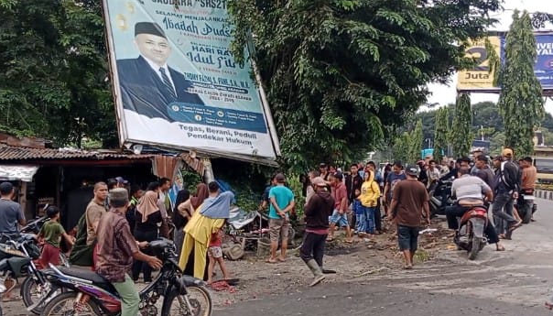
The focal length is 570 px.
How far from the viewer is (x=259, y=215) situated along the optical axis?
490 inches

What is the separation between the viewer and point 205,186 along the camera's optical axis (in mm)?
9016

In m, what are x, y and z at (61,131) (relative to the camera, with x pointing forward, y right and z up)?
(19.47, -7.37, 0.91)

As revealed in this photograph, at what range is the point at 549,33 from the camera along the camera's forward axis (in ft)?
105

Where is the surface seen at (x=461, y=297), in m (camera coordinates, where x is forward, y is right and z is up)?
(7.38, 2.39, -1.80)

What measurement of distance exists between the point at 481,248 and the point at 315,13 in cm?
562

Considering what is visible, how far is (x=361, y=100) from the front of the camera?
38.9ft

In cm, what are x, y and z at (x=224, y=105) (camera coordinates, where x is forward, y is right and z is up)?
(1437, -131, 132)

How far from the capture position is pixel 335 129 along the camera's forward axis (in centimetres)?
1286

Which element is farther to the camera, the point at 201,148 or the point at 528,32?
the point at 528,32

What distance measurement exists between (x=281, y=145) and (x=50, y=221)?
6.07 m

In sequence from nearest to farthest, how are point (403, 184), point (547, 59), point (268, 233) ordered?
point (403, 184) < point (268, 233) < point (547, 59)

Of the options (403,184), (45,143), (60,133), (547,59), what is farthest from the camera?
(547,59)

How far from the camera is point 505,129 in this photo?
24495mm

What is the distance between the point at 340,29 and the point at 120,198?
7334 mm

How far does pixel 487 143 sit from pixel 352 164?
3519 cm

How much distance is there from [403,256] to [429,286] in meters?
2.15

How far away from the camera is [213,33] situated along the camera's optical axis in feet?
49.1

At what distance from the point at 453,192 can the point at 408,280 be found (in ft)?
6.66

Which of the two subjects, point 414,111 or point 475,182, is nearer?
point 475,182

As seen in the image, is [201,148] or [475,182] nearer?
[475,182]

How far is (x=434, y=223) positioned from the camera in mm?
13649

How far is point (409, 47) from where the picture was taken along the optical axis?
11841 mm
